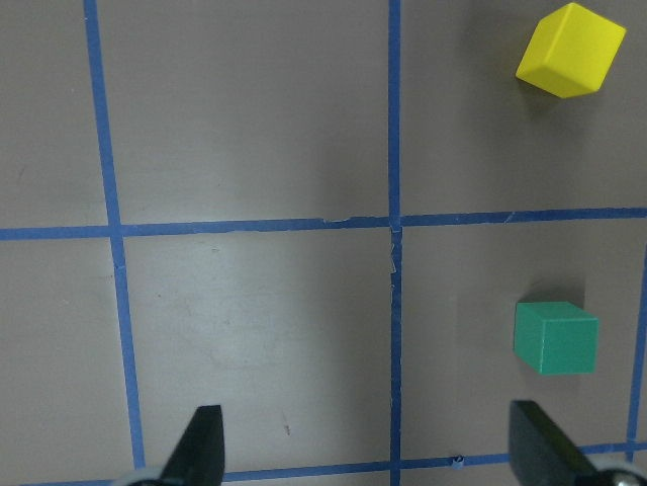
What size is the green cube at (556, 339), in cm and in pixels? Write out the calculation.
Physical span ≈ 6.5 cm
Edges: (556, 302), (556, 375)
Span in the image = 375 − 302 = 73 px
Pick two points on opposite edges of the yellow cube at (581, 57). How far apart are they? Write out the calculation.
Physical span ≈ 6.6 cm
Edges: (533, 34), (609, 70)
Span in the image = √((609 − 533)² + (70 − 34)²) = 84 px
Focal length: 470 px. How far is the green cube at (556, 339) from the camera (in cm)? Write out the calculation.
Distance from the camera = focal length × physical span ÷ span in the image = 470 × 6.5 ÷ 73 = 41.8 cm
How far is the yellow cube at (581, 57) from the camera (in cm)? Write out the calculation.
Distance from the camera = focal length × physical span ÷ span in the image = 470 × 6.6 ÷ 84 = 36.9 cm
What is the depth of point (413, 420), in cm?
45.2
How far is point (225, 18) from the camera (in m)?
0.376
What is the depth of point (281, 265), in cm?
41.5
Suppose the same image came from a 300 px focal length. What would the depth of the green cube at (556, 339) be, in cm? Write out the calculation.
Distance from the camera = focal length × physical span ÷ span in the image = 300 × 6.5 ÷ 73 = 26.7 cm
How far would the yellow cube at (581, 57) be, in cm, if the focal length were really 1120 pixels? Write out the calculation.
Distance from the camera = focal length × physical span ÷ span in the image = 1120 × 6.6 ÷ 84 = 88.0 cm
